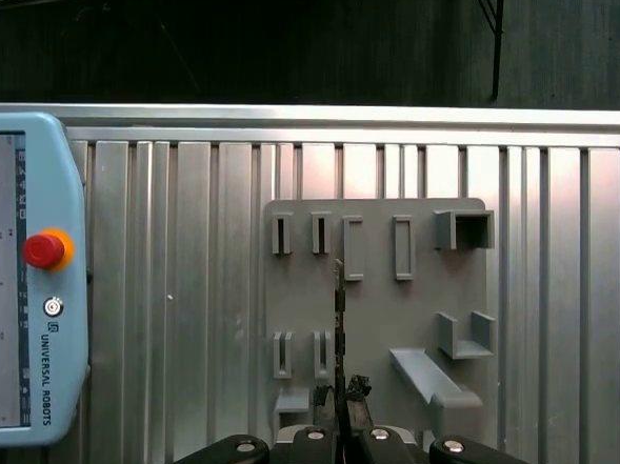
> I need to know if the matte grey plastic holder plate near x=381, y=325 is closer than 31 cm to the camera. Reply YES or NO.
NO
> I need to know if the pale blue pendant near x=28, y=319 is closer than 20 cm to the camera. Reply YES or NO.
NO
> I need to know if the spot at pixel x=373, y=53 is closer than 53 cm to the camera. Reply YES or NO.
NO
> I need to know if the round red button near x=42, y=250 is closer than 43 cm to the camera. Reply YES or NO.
YES
